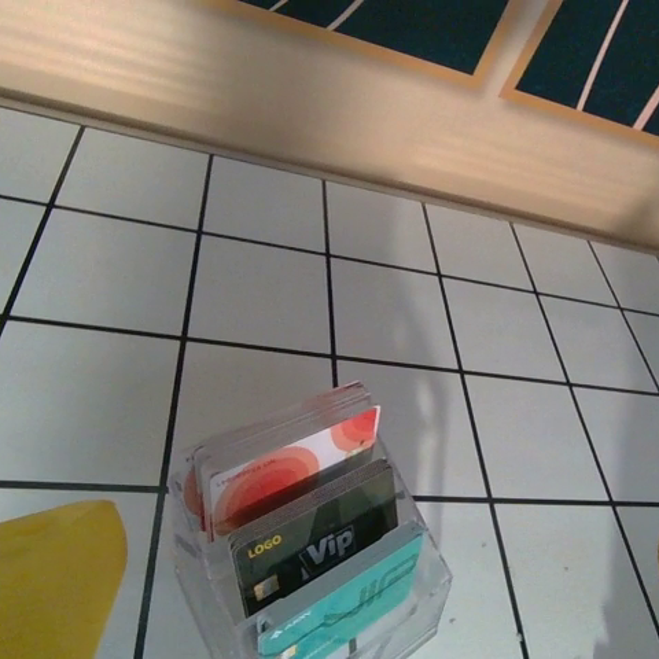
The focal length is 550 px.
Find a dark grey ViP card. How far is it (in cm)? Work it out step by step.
Location: (295, 542)
Endpoints: (237, 575), (395, 494)
Size in pixels = sqrt((395 - 237)^2 + (575 - 494)^2) = 178 px
Real size ≈ 8.4 cm
Depth = focal length * real size / size in pixels = 550 * 8.4 / 178 = 26.0 cm
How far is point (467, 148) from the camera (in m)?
0.534
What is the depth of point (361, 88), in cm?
47.5
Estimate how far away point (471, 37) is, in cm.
45.3
